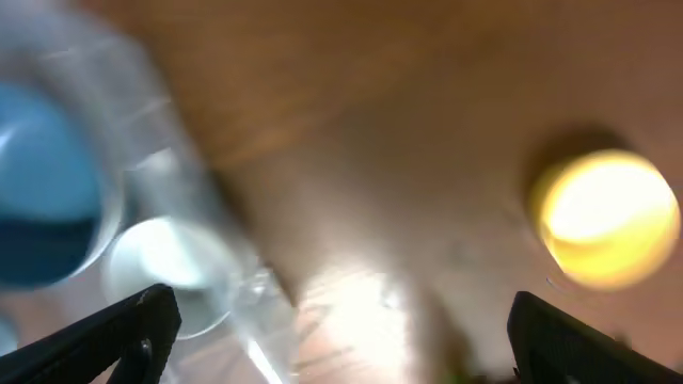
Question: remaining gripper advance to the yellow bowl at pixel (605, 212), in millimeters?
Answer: 250 mm

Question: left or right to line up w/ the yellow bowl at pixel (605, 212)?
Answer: right

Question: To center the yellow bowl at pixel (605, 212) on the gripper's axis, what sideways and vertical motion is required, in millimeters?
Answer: right: 280 mm, down: 100 mm

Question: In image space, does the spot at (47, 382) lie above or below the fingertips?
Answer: below

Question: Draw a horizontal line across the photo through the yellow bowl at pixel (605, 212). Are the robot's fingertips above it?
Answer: no

